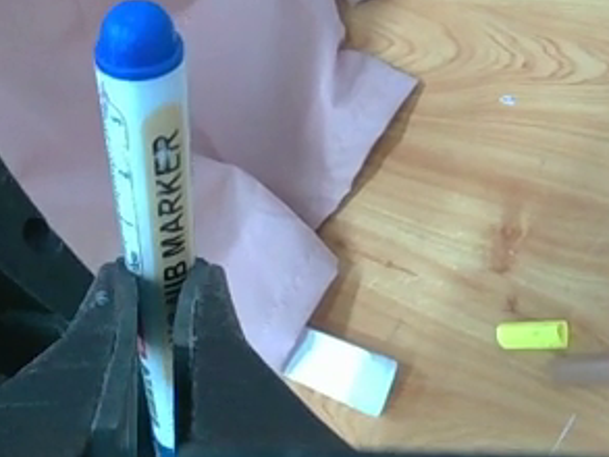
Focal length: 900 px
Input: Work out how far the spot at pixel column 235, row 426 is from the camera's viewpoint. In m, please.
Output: about 0.083 metres
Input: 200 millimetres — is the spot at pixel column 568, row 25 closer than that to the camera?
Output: no
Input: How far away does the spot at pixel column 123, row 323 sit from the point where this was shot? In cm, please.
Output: about 11.5 centimetres
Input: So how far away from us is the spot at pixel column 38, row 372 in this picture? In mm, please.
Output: about 97 millimetres
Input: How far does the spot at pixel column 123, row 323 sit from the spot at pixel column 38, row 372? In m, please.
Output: about 0.019 metres
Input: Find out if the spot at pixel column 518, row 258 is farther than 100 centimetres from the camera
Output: no
